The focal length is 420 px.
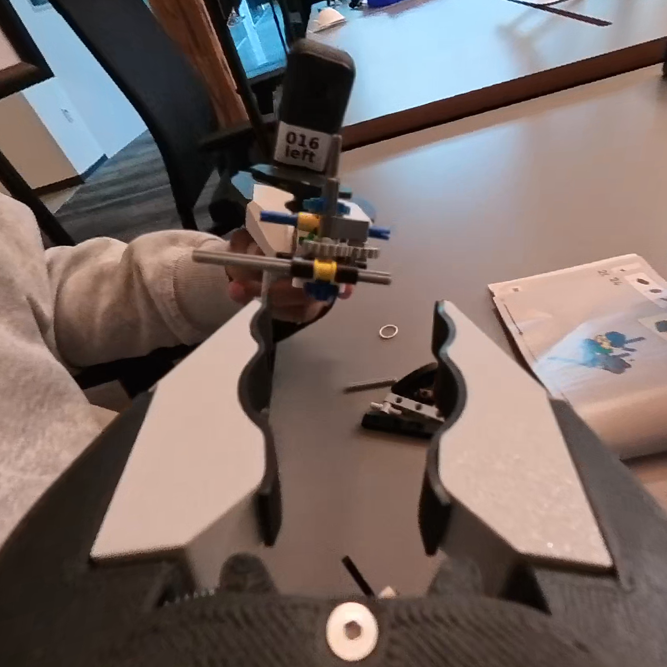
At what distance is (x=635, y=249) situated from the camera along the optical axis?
14.15 inches

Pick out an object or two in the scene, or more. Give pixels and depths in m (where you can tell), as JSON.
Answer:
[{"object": "assembly", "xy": [319, 262], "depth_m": 0.152}, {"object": "ring", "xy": [388, 331]}]

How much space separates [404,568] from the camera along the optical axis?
23.1 centimetres

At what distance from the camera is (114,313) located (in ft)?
1.233

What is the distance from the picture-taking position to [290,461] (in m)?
0.304

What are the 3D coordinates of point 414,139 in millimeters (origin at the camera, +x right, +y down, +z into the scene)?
(132, -305, 670)

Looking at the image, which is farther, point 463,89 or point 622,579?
point 463,89

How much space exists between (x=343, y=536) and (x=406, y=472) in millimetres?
55

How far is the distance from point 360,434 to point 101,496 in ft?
0.798

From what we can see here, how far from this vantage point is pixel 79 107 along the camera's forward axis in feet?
12.843

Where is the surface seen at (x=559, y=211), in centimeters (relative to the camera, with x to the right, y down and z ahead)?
(23.7, -12.6, 43.1)

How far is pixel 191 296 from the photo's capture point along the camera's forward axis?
366 millimetres

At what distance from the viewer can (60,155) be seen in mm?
3647

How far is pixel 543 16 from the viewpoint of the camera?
0.917 m

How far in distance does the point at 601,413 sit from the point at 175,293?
12.82 inches

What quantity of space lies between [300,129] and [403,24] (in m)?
1.260
